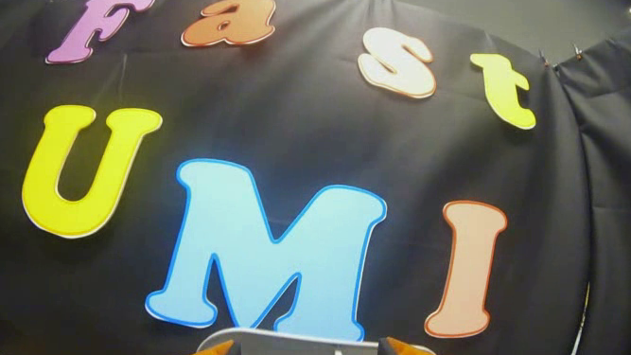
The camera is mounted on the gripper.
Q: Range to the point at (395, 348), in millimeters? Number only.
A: 122
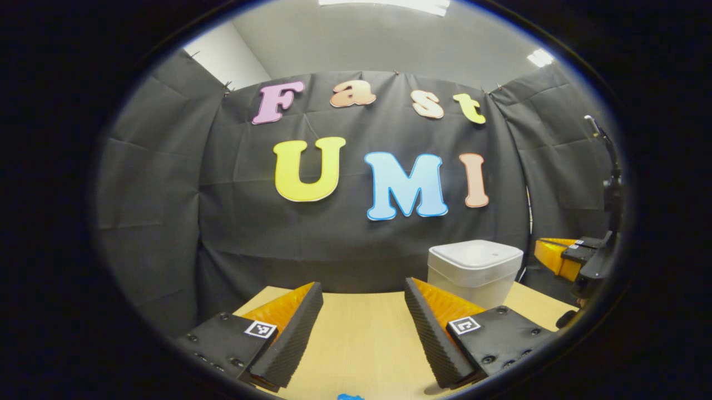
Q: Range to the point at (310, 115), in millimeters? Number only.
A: 853
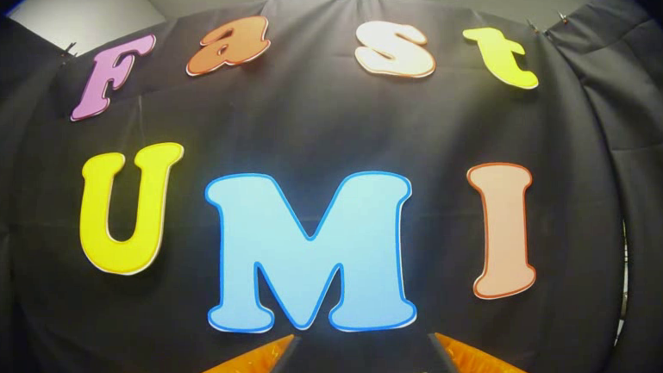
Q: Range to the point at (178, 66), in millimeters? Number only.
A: 563
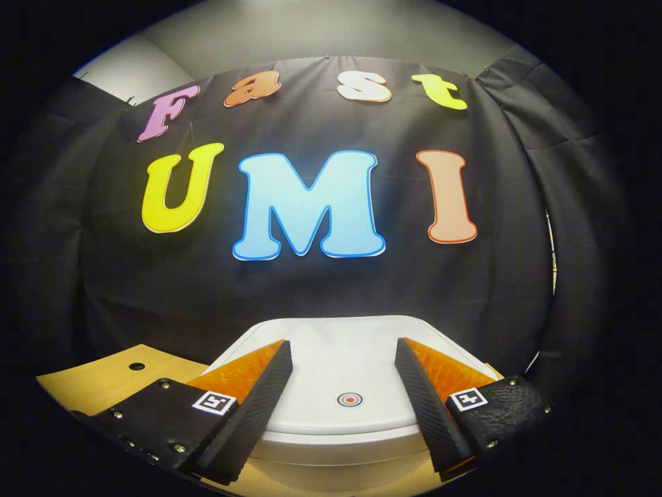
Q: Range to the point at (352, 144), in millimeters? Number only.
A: 534
